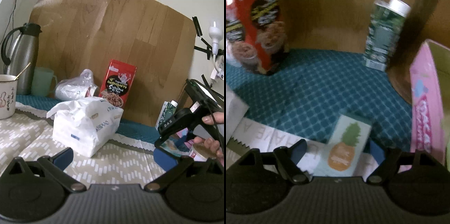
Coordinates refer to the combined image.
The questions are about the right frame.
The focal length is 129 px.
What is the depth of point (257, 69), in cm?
18.1
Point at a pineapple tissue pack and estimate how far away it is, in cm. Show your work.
Location: (345, 146)
Endpoints: (328, 142), (359, 156)
Size in pixels = √((359 − 328)² + (156 − 142)²) = 34 px
Real size ≈ 3.6 cm
Distance = focal length × real size / size in pixels = 129 × 3.6 / 34 = 13.7 cm
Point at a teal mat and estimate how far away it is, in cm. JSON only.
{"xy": [313, 86], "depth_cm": 18.1}
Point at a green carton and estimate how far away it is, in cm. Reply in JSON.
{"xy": [385, 32], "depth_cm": 14.5}
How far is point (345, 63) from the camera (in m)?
0.206
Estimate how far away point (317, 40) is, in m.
0.237
